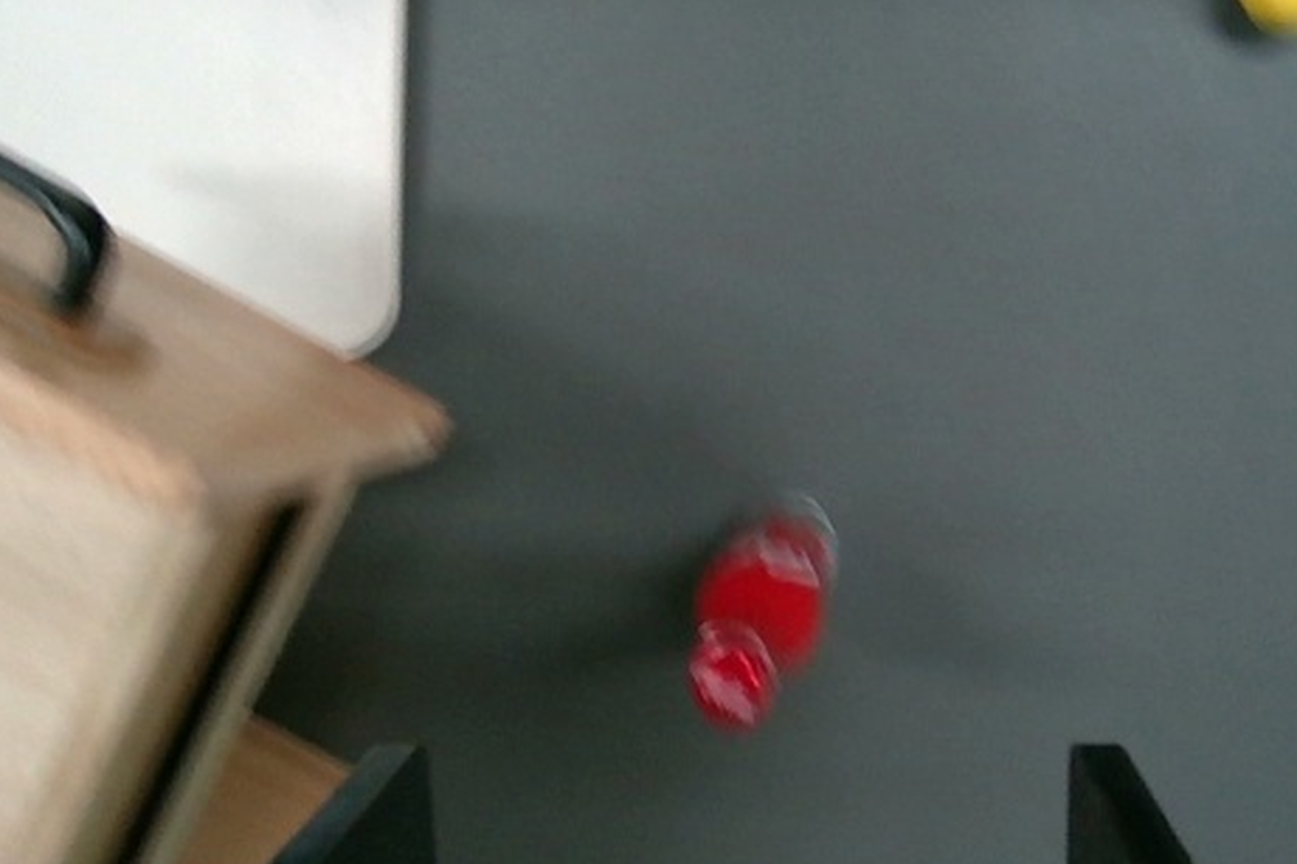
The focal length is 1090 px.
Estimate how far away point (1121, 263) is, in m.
0.540
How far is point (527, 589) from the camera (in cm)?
58.7
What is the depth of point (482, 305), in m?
0.568
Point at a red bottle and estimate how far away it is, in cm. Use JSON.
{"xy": [766, 589], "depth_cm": 45.8}
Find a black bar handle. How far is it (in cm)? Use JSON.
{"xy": [77, 223], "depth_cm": 28.0}
